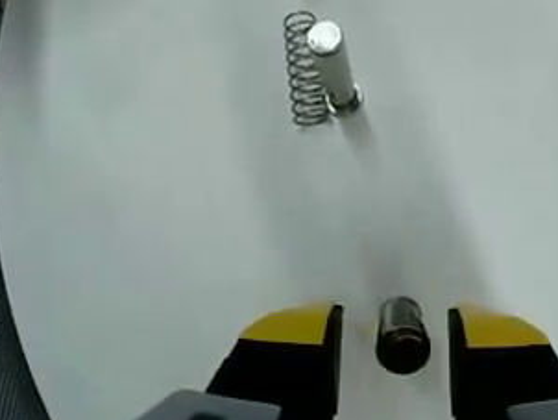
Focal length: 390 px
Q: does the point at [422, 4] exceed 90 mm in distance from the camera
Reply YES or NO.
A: YES.
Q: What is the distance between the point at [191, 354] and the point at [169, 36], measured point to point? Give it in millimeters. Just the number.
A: 165
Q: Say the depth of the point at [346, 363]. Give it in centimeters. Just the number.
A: 16.0
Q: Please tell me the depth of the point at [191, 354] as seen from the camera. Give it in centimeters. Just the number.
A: 18.0
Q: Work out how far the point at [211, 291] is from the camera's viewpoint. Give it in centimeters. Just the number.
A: 17.9
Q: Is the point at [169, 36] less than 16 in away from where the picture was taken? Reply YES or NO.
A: YES.
